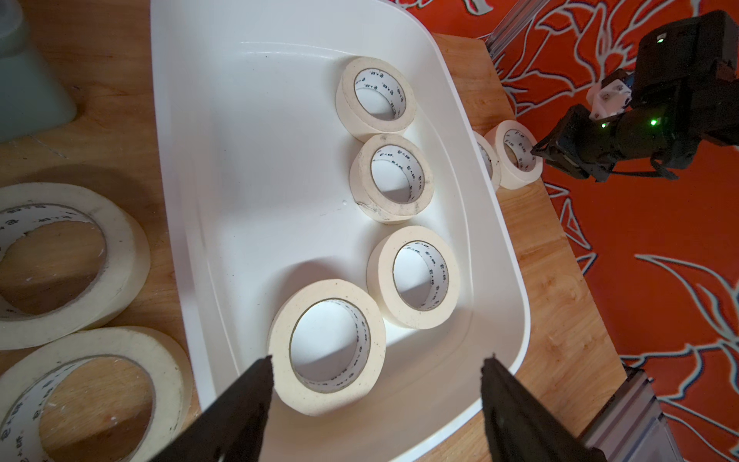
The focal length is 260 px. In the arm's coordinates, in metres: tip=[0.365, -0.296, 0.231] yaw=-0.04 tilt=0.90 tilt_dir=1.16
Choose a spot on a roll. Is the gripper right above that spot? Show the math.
Roll: pixel (314, 398)
Where the gripper would land: (293, 341)
Gap right in the image ≈ 0.017 m
Gap up in the image ≈ -0.043 m
Image right, in the arm's axes = (cos(yaw), sin(yaw)) = (cos(-0.04), sin(-0.04)) = (0.999, -0.040)
Image up, in the arm's axes = (-sin(yaw), cos(yaw)) = (0.040, 0.999)
Move = gap right * image right + gap up * image up = 0.017 * (0.999, -0.040) + (-0.043) * (0.040, 0.999) = (0.015, -0.044) m
Target = tip + move = (0.365, -0.296) + (0.015, -0.044) = (0.380, -0.340) m
Length of the move = sqrt(0.015^2 + (-0.044)^2) = 0.046 m
Lined up (within 0.02 m)? 0.046 >= 0.02, so no
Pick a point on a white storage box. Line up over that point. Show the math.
White storage box: pixel (270, 228)
Where the gripper would land: (293, 341)
Gap right in the image ≈ -0.036 m
Gap up in the image ≈ 0.113 m
Image right, in the arm's axes = (cos(yaw), sin(yaw)) = (cos(-0.04), sin(-0.04)) = (0.999, -0.040)
Image up, in the arm's axes = (-sin(yaw), cos(yaw)) = (0.040, 0.999)
Move = gap right * image right + gap up * image up = -0.036 * (0.999, -0.040) + 0.113 * (0.040, 0.999) = (-0.031, 0.114) m
Target = tip + move = (0.365, -0.296) + (-0.031, 0.114) = (0.334, -0.182) m
Length of the move = sqrt((-0.031)^2 + 0.114^2) = 0.118 m
Lined up already (within 0.02 m)? 0.118 >= 0.02, so no
